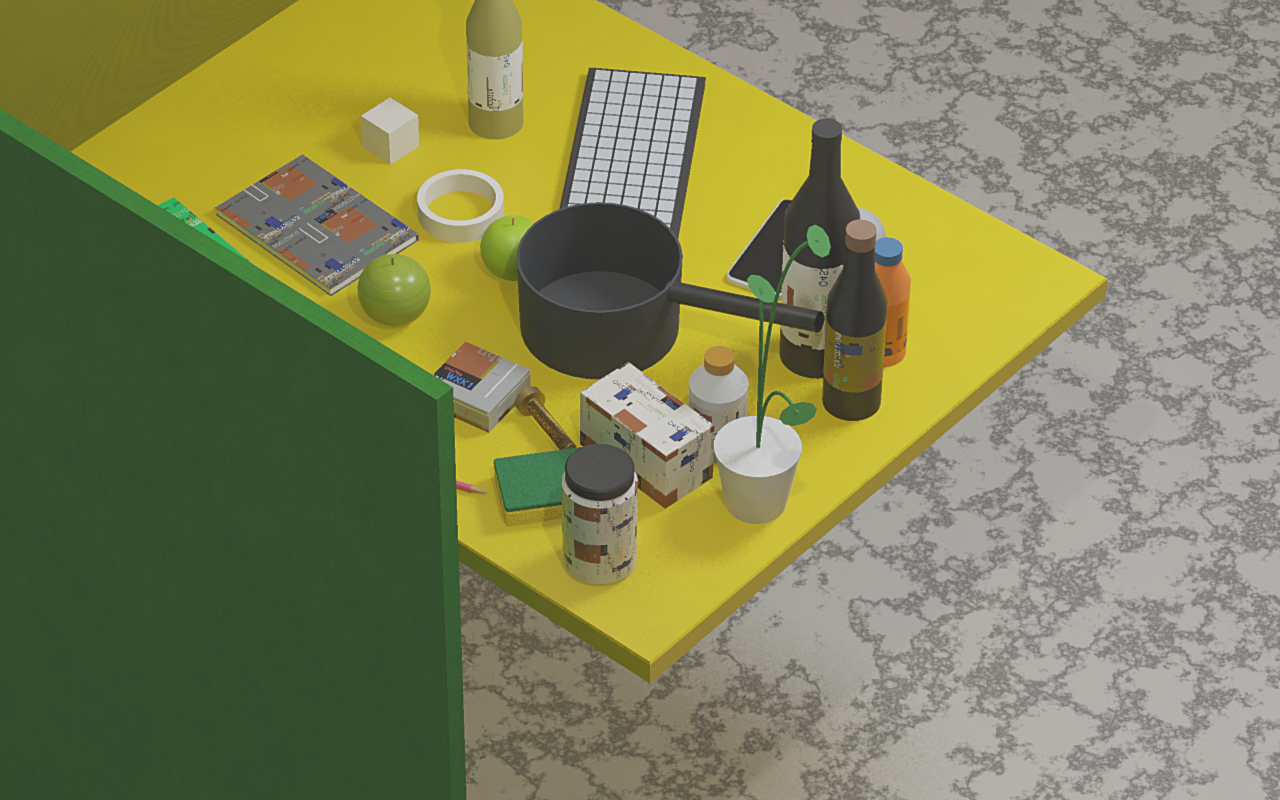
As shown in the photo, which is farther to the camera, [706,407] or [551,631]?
[551,631]

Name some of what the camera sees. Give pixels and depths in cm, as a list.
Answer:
- bottle [855, 331]: 416.7 cm

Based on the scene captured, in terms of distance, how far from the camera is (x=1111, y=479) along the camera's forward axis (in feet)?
16.990

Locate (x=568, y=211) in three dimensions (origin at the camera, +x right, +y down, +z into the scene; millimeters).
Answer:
(-74, -195, 4345)

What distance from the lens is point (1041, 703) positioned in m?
4.907

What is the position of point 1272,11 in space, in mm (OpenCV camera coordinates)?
(881, -541, 5857)

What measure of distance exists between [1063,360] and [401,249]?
1201mm

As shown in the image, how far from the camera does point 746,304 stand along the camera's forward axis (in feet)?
13.829

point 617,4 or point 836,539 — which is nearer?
point 836,539

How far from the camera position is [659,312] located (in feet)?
13.985

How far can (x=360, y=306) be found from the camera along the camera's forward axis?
4372 millimetres

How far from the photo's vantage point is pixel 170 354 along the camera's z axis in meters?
3.716

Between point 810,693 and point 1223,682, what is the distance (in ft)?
1.594

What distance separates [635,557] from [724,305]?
0.980 ft

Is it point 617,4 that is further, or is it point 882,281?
point 617,4

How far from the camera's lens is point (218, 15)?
4.641 m

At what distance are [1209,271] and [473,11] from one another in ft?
4.487

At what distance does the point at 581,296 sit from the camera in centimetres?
437.9
